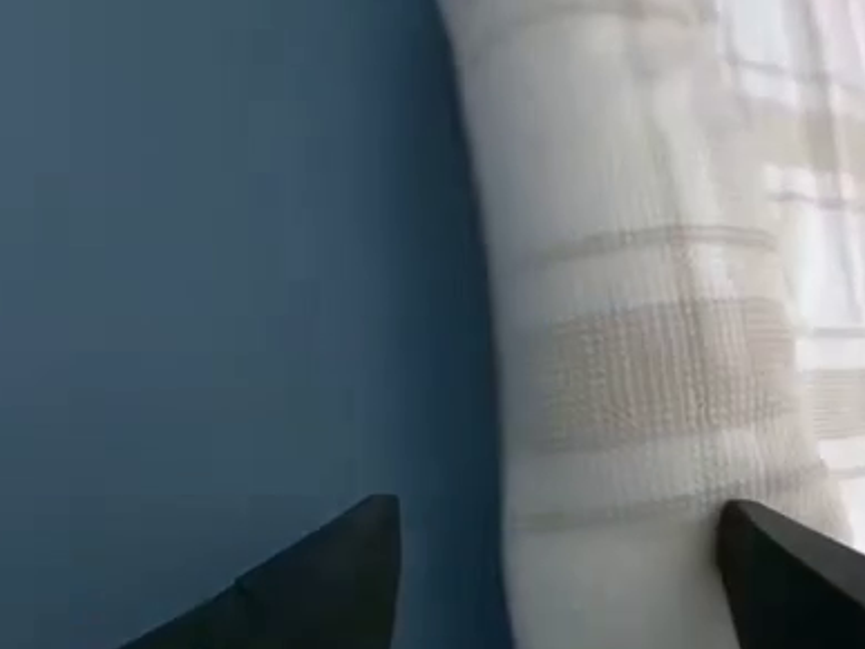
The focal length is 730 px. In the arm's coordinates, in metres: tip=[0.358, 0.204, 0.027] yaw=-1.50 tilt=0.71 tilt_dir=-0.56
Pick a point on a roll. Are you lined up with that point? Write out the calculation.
Roll: at (647, 374)
Going straight down, the gripper lands at: (552, 524)
Gap right in the image ~ 0.010 m
Gap up in the image ~ 0.022 m
Image right, in the arm's axes = (cos(yaw), sin(yaw)) = (cos(-1.50), sin(-1.50)) = (0.071, -0.997)
Image up, in the arm's axes = (-sin(yaw), cos(yaw)) = (0.997, 0.071)
Move = gap right * image right + gap up * image up = 0.010 * (0.071, -0.997) + 0.022 * (0.997, 0.071) = (0.023, -0.008) m
New position = tip + move = (0.358, 0.204) + (0.023, -0.008) = (0.381, 0.196) m
Distance to move = sqrt(0.023**2 + (-0.008)**2) = 0.024 m
Lined up (within 0.02 m)? 0.024 >= 0.02, so no
